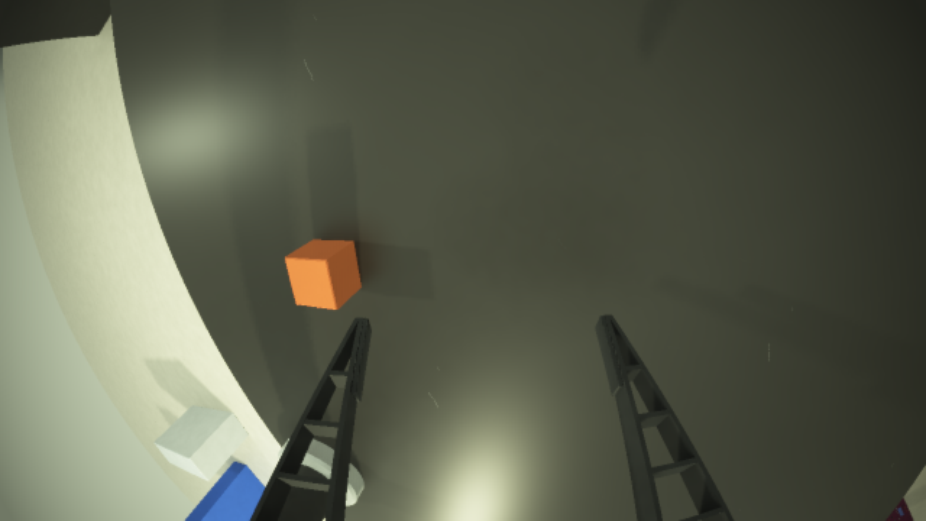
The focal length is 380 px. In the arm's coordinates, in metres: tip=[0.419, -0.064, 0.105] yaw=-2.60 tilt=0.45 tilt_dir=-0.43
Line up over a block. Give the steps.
Block: pixel (324, 272)
Going straight down, the gripper lands at: (510, 260)
Error right in the image ≈ -0.089 m
Error up in the image ≈ -0.005 m
Image right, in the arm's axes = (cos(yaw), sin(yaw)) = (cos(-2.60), sin(-2.60)) = (-0.857, -0.516)
Image up, in the arm's axes = (-sin(yaw), cos(yaw)) = (0.516, -0.857)
Move = error right · image right + error up · image up = -0.089 · (-0.857, -0.516) + (-0.005) · (0.516, -0.857) = (0.074, 0.050) m
Goal = tip + move = (0.419, -0.064) + (0.074, 0.050) = (0.493, -0.014) m
Distance to move = √(0.074² + 0.050²) = 0.089 m
Lined up already (within 0.02 m)? 0.089 ≥ 0.02, so no
